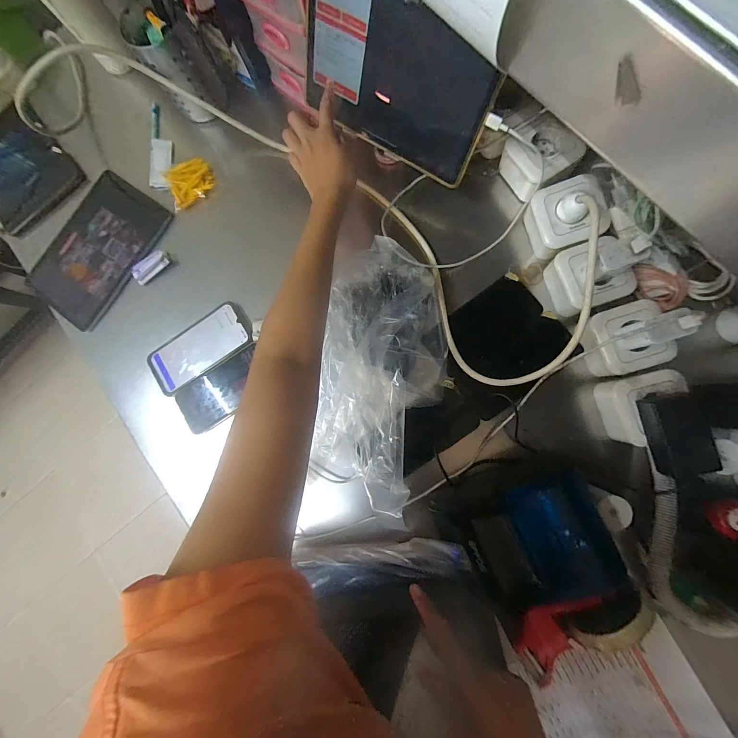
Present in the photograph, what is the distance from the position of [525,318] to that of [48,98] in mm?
1009

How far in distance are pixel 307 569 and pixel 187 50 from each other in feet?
2.482

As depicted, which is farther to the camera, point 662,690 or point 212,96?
point 212,96

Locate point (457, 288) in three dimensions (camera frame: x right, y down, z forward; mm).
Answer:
(134, -120, 485)

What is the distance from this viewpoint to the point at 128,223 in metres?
0.552

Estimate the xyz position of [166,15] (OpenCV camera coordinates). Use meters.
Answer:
(-0.295, -0.517, 0.474)

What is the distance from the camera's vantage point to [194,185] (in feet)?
1.797

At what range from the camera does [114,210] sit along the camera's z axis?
1.812ft

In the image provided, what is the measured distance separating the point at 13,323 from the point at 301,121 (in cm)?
160.9

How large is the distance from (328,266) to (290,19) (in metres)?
0.334

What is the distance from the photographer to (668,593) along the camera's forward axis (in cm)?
37.6

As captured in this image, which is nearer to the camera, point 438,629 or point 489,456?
point 438,629

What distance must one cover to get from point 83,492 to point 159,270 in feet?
4.664

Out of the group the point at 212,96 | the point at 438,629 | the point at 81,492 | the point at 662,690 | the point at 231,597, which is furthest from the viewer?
the point at 81,492

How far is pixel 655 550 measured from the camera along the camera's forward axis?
384mm

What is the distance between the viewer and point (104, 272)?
55.3cm

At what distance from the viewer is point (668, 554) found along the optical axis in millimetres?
375

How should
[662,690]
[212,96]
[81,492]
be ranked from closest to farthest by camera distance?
1. [662,690]
2. [212,96]
3. [81,492]

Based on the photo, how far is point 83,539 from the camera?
1.446 meters

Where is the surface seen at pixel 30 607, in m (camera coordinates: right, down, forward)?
(-1.367, 0.965, 1.313)

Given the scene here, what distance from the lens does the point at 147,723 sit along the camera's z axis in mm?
130

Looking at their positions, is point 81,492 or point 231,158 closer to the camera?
point 231,158

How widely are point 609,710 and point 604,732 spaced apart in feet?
0.082
